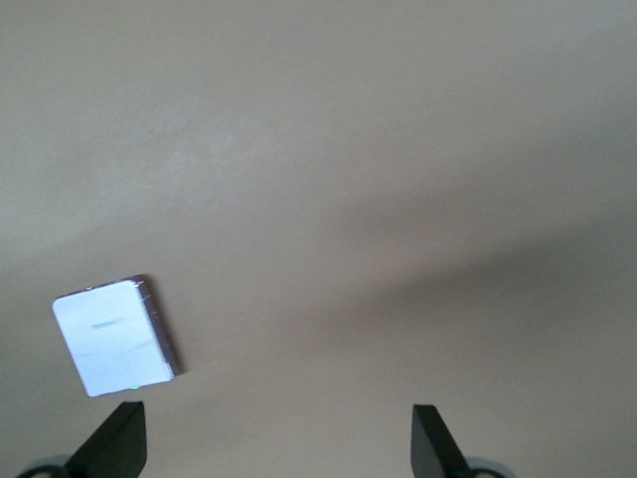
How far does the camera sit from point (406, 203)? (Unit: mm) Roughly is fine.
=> 326
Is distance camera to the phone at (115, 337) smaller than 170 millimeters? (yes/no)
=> no
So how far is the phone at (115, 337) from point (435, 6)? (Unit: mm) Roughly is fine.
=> 328
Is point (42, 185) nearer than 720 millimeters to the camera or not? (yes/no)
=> yes
